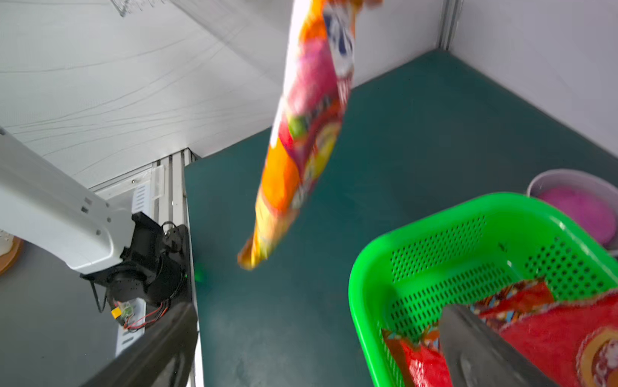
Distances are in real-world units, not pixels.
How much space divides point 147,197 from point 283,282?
37.8cm

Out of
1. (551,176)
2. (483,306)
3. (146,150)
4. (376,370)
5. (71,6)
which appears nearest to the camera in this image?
(376,370)

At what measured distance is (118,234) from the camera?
0.298m

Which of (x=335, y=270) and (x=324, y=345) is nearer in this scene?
(x=324, y=345)

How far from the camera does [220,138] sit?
0.636m

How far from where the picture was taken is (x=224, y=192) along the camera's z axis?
540mm

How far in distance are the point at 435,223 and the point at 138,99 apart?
0.585m

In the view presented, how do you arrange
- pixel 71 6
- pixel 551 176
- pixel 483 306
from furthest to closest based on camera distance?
pixel 71 6
pixel 551 176
pixel 483 306

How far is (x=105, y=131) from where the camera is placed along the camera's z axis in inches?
21.25

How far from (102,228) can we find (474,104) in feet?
2.243

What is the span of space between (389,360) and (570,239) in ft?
0.772

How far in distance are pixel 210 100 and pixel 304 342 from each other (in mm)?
485

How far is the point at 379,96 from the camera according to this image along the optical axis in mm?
619

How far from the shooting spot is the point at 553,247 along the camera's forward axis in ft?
1.000

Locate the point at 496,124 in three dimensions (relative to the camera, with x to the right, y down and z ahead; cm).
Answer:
(38.5, -13.3, 50.7)

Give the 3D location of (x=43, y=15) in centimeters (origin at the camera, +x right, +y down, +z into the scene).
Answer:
(-41.9, -26.1, 38.8)

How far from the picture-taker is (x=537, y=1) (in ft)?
1.443

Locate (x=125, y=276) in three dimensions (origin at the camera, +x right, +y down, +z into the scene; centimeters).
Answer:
(-22.5, 9.3, 32.1)

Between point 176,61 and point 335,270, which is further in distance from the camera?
point 176,61

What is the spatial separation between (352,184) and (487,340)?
42.0 centimetres

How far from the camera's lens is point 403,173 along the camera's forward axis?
1.584 feet

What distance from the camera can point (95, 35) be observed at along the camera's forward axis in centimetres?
42.3

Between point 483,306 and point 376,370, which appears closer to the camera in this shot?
point 376,370
